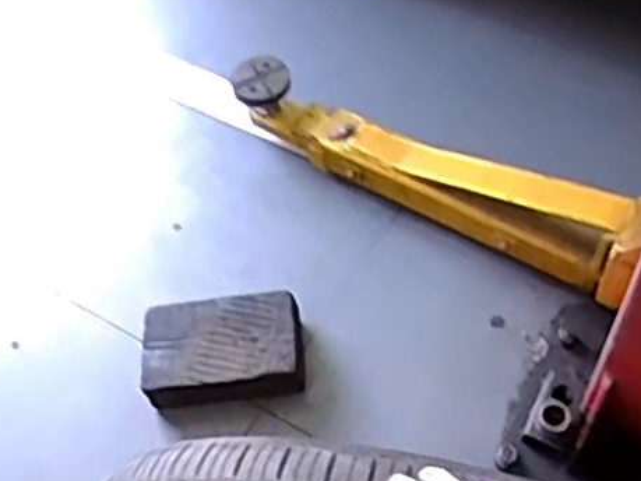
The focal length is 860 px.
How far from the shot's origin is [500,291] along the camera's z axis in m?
1.522

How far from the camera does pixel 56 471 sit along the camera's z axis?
1438 mm

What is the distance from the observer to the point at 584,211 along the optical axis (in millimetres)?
1358

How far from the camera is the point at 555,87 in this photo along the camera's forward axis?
78.56 inches

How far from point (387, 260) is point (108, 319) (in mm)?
517

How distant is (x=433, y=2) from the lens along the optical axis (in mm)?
2003

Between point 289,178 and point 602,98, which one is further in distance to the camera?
point 602,98

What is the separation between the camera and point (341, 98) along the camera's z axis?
2.408 m

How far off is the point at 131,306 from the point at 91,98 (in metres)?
0.799

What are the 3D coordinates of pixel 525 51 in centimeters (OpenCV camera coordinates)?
(46.9, -43.3, 194.9)

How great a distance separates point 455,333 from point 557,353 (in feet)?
0.592

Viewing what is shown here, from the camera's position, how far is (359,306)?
154.5 centimetres

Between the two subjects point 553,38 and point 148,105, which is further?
point 148,105

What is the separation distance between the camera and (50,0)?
8.274 feet

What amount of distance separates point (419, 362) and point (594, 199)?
418 millimetres

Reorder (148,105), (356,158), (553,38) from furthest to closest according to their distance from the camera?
(148,105) → (553,38) → (356,158)

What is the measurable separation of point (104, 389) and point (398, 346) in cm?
51.3

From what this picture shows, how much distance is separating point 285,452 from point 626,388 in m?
0.676

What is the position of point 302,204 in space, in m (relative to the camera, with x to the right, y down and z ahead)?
(-0.035, -0.070, 1.696)

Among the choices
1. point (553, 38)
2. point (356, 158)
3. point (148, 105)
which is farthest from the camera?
point (148, 105)

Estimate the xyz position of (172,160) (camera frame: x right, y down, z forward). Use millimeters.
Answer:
(-309, -168, 1829)

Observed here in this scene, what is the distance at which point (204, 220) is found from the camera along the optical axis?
5.594ft

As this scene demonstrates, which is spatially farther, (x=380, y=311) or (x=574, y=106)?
(x=574, y=106)
